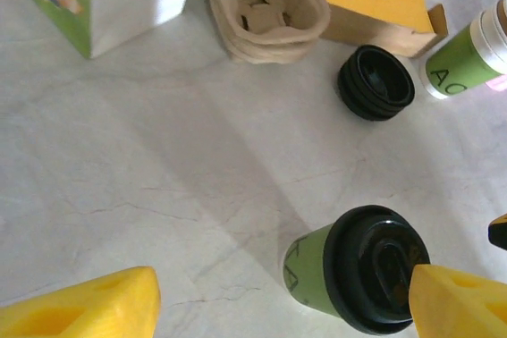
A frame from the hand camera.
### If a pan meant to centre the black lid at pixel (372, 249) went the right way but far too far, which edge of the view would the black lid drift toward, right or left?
Left.

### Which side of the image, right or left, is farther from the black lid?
Left.

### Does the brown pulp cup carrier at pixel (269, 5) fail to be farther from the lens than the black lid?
No.

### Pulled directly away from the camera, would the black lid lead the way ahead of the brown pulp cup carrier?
No.

